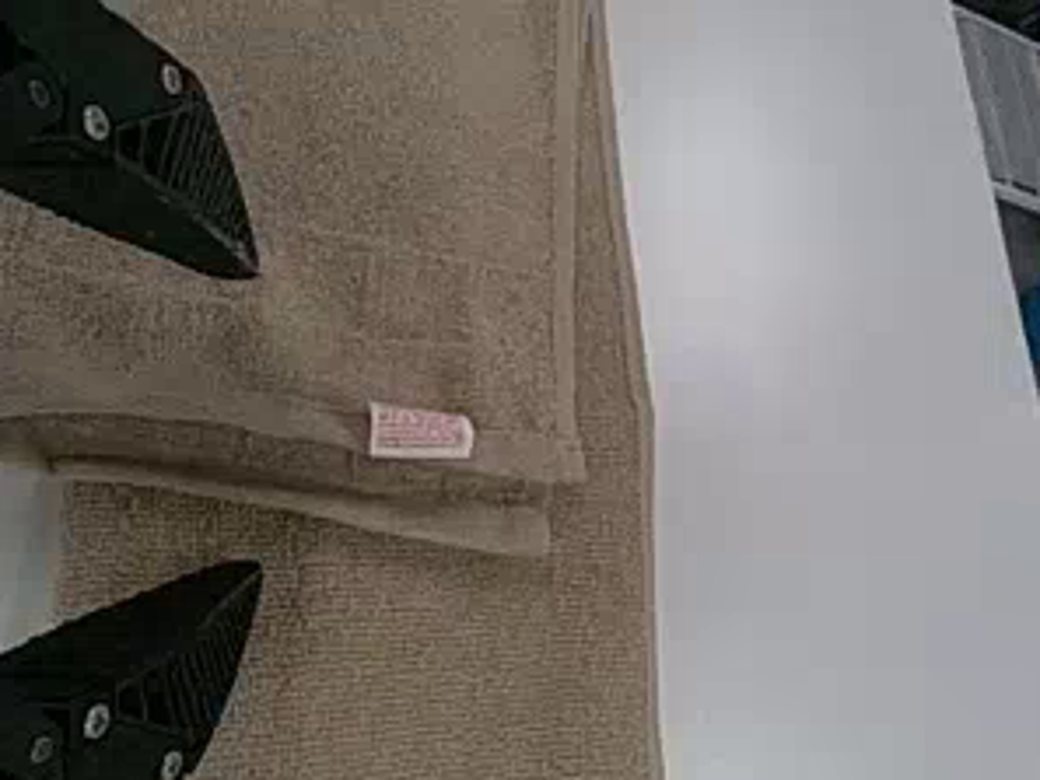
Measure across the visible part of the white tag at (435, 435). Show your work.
Actual size: about 2.9 cm
Endpoints: (373, 429), (474, 439)
Size in pixels = sqrt((474 - 373)^2 + (439 - 429)^2) = 101 px
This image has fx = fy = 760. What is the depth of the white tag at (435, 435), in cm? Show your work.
Distance = focal length * actual size / size in pixels = 760 * 2.9 / 101 = 21.8 cm
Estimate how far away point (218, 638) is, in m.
0.170
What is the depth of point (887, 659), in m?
0.287
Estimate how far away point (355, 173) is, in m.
0.237
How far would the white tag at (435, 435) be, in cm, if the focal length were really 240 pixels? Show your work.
Distance = focal length * actual size / size in pixels = 240 * 2.9 / 101 = 6.9 cm
